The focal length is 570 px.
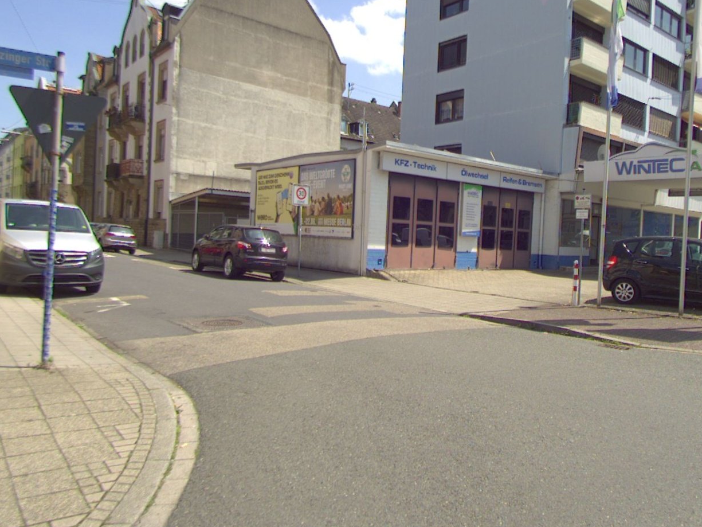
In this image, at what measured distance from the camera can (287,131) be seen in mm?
38502

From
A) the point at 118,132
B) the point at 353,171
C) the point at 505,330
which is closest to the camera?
the point at 505,330

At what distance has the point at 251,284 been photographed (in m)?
15.1

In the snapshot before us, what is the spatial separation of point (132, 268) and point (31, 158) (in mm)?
66590

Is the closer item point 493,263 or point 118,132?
point 493,263

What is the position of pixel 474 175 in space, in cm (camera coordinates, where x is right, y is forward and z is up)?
(463, 2088, 316)

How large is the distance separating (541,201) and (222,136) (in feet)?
68.1

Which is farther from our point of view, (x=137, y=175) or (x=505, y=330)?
(x=137, y=175)

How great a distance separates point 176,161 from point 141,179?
15.8 feet

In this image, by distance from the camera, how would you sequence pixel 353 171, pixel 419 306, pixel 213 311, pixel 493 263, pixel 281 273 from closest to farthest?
pixel 213 311 → pixel 419 306 → pixel 281 273 → pixel 353 171 → pixel 493 263

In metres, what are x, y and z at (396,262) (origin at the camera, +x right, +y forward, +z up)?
(1.59, 19.29, 0.05)

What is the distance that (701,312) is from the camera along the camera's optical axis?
11.3 meters

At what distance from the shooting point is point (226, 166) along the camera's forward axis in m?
36.2

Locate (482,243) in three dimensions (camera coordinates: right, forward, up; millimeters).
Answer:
(5149, 21788, 747)

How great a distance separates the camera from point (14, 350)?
6493 millimetres

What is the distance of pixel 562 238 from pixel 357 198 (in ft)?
32.9

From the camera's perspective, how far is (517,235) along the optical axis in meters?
23.0

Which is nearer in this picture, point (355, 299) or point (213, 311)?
point (213, 311)

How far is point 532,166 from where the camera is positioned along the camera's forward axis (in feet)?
72.8

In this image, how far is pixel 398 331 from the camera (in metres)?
8.68

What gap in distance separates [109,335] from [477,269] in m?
14.8

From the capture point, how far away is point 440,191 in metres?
20.3

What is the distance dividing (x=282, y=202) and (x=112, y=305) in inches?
504
